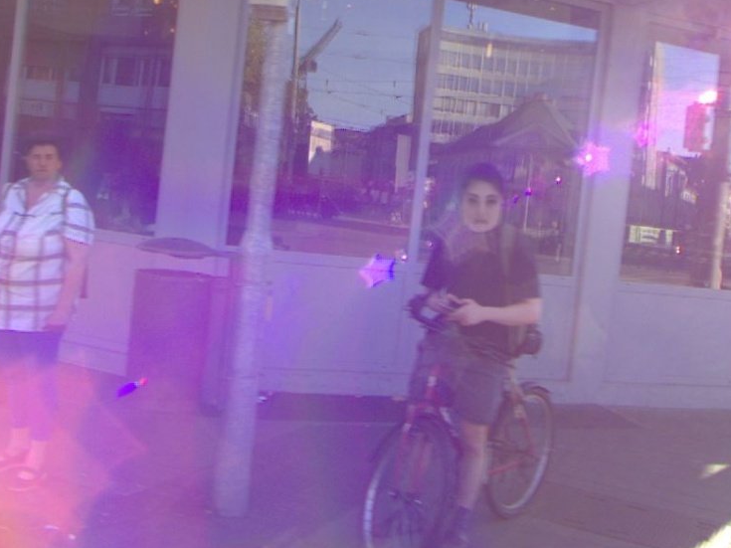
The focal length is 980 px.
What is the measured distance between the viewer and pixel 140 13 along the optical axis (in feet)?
45.5

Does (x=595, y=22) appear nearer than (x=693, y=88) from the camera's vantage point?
Yes

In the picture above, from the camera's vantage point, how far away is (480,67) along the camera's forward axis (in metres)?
13.9

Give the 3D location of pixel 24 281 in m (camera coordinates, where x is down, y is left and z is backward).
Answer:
(0.03, 1.55, -4.69)

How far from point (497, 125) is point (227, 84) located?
922 centimetres

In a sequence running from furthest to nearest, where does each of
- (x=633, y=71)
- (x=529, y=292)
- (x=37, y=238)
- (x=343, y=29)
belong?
(x=343, y=29), (x=633, y=71), (x=37, y=238), (x=529, y=292)

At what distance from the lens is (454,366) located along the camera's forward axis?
4.29 metres

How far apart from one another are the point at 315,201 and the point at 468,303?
27.9ft

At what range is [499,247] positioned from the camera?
170 inches

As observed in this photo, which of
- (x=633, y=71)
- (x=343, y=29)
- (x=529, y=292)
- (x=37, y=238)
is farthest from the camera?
(x=343, y=29)

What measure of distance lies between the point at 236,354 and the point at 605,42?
4484 millimetres

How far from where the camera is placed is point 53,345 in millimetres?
4750

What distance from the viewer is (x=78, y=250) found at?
4767 millimetres

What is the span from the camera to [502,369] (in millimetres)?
4281

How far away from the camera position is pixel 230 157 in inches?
268

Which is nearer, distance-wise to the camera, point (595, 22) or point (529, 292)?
point (529, 292)

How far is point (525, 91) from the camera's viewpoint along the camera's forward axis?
15.0 metres

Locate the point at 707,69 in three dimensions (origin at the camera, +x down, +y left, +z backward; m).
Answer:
(-2.60, -4.53, -12.52)

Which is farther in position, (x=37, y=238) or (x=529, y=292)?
(x=37, y=238)

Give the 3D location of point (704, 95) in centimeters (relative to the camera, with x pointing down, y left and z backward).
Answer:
(-235, -465, -1299)

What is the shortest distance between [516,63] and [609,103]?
6284mm

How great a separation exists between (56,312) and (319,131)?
10.8 m

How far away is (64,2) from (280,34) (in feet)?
34.6
